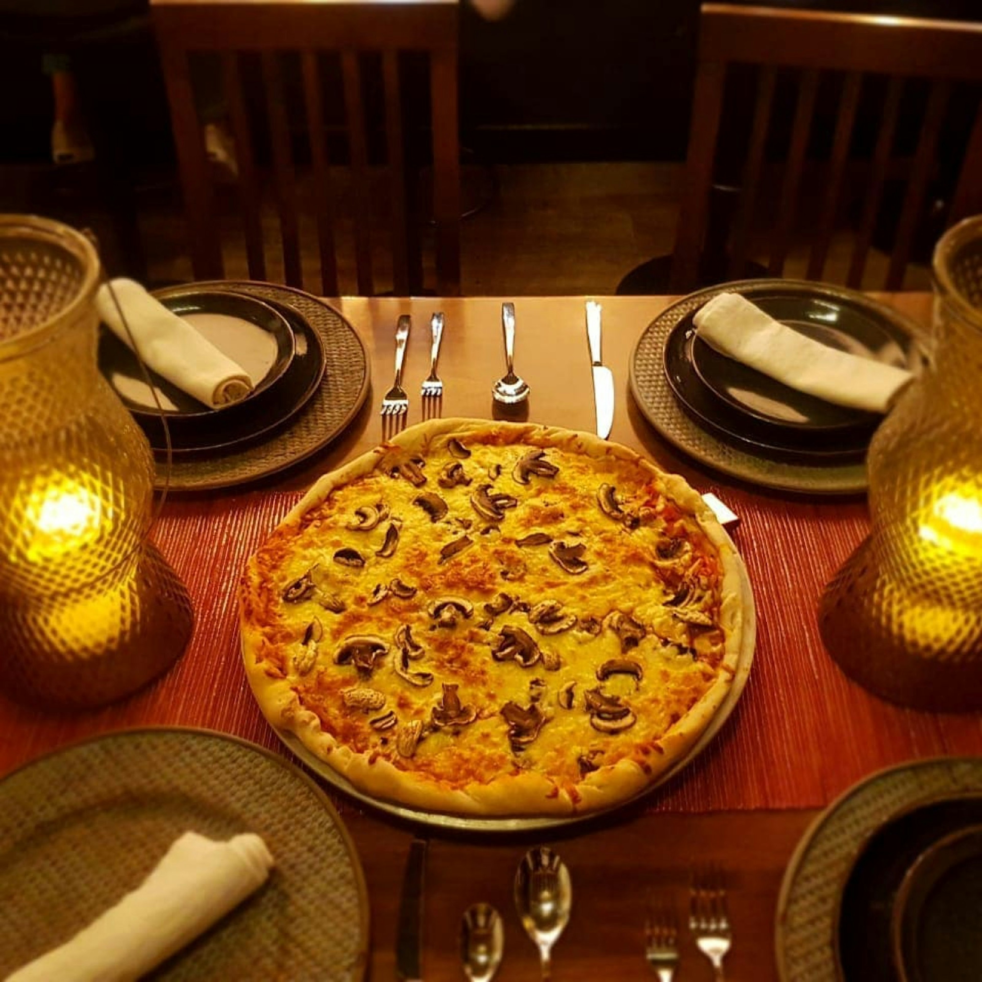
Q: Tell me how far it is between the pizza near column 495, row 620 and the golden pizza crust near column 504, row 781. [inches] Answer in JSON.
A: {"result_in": 7.7}
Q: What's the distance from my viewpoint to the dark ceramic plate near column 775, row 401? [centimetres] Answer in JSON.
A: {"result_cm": 168.5}
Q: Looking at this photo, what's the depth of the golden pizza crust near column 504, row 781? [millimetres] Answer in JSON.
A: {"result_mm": 1341}
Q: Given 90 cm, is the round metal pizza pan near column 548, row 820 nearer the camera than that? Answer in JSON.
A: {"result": false}
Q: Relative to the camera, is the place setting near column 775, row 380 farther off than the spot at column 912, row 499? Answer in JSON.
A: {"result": true}
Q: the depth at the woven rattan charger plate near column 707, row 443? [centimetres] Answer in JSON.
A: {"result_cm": 165.4}
